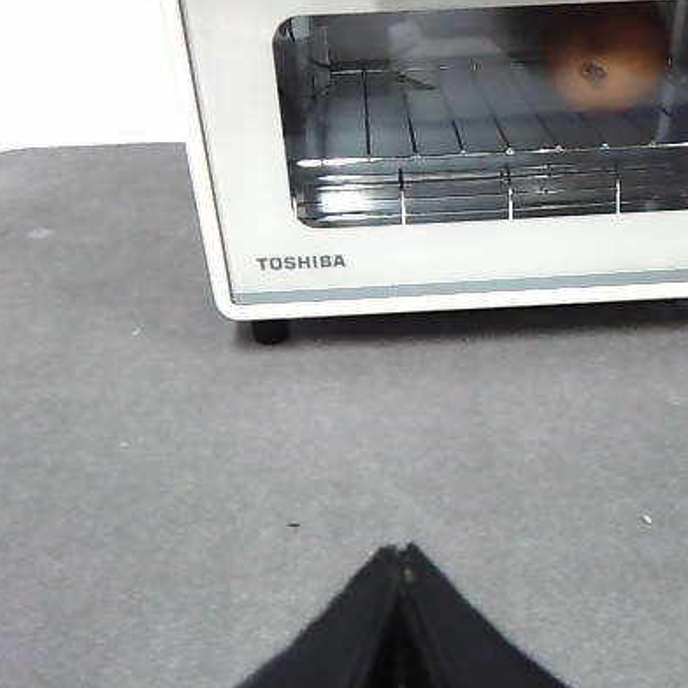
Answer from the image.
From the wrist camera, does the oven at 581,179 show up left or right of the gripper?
right
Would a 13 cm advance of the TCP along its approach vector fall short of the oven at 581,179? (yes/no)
yes
